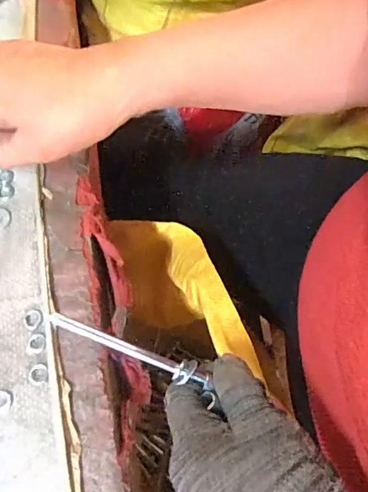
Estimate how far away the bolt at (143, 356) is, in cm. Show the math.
Edge pixels: (50, 314), (220, 404)
True span ≈ 11.1 cm
Apparent span = √((220 − 50)² + (404 − 314)²) = 192 px
Focal length ≈ 440 px
Distance from the camera = focal length × true span / apparent span = 440 × 11.1 / 192 = 25.4 cm
